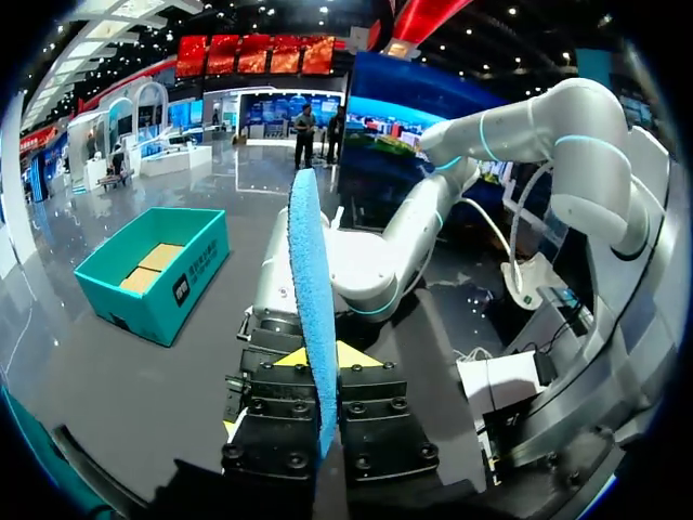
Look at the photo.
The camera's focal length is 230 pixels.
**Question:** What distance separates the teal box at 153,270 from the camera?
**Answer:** 1.7 ft

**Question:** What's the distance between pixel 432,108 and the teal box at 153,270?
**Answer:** 7.1 ft

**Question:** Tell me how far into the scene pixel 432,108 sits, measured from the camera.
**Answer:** 5.1 ft

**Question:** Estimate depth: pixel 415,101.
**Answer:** 5.0 ft

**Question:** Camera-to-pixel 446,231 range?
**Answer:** 9.7 ft

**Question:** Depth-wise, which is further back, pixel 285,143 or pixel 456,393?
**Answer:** pixel 285,143

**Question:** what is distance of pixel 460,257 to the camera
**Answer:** 8.2 ft

